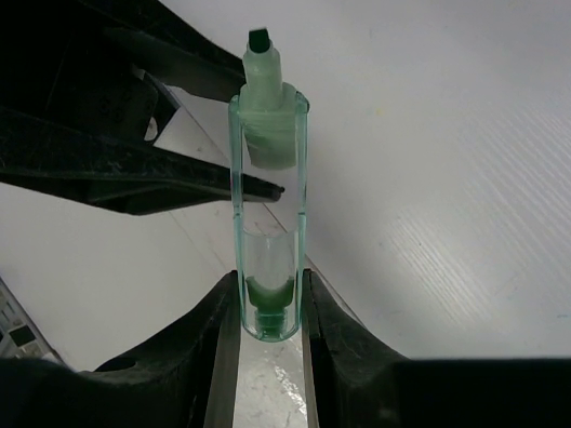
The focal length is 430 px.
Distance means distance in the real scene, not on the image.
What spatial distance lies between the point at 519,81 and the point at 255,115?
0.816ft

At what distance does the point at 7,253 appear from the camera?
27.45 inches

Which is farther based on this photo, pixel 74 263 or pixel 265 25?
pixel 74 263

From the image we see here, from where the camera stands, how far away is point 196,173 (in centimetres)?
15.5

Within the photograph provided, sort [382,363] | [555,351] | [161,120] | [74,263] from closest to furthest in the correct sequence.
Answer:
[382,363], [555,351], [161,120], [74,263]

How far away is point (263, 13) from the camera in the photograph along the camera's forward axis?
0.386 m

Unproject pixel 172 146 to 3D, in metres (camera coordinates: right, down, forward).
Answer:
(-0.123, -0.073, 0.468)

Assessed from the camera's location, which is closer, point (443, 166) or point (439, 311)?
point (443, 166)

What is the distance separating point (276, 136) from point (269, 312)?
2.33 inches

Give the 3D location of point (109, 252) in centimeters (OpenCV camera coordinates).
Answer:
(-23.4, 5.1, 56.7)

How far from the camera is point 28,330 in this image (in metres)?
0.665

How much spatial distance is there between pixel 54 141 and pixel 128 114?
0.050 metres

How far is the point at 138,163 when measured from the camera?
14.5 centimetres

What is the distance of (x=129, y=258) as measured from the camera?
551mm

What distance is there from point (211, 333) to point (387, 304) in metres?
0.324

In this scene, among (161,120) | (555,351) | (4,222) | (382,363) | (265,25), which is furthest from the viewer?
(4,222)

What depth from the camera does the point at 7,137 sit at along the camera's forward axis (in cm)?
12.4

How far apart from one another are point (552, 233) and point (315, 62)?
0.233 meters

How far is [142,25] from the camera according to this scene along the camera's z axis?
0.143m

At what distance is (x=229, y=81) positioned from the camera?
163mm

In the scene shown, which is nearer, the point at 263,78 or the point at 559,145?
the point at 263,78

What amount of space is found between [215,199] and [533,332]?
0.290 m

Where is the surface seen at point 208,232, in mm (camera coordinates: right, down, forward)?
(-85, 21, 474)
